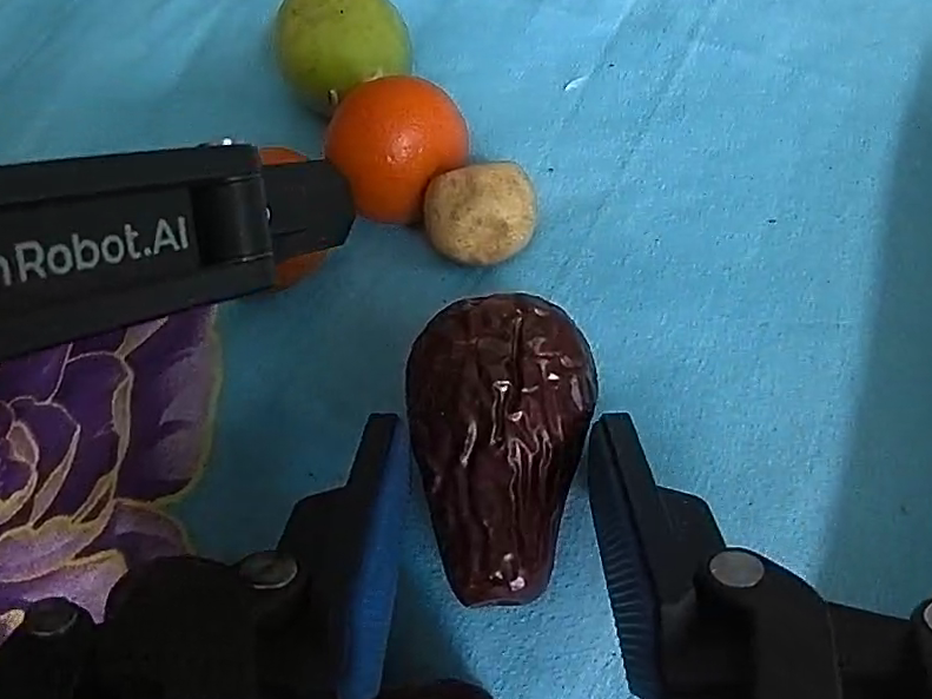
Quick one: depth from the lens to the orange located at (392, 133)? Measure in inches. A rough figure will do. About 6 in from the camera.
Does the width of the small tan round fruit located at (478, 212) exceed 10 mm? yes
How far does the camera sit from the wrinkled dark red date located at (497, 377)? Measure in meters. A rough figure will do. Roughly 0.12 m from the viewpoint.
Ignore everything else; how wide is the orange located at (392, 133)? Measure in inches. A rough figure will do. Best guess: 1 in.
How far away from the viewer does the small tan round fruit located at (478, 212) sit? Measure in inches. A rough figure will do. About 6 in.
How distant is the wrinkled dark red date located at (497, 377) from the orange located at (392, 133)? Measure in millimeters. They're about 69 mm apart.
